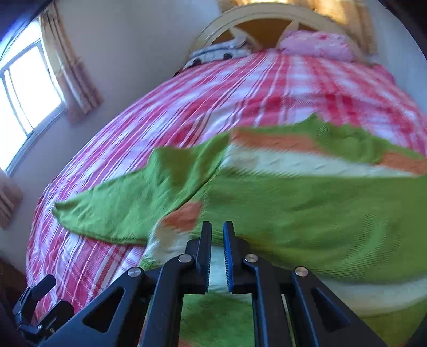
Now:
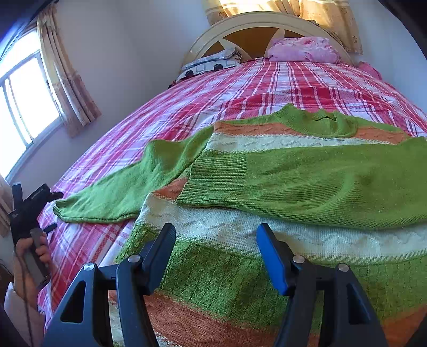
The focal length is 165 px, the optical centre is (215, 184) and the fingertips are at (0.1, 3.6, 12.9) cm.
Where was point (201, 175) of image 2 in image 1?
[220, 203]
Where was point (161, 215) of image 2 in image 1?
[172, 251]
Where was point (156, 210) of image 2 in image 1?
[166, 245]
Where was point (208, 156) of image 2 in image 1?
[226, 176]
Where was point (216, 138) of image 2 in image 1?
[234, 151]
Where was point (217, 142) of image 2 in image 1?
[235, 157]
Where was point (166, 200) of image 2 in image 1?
[177, 231]
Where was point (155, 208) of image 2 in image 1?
[165, 242]
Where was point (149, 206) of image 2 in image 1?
[158, 239]
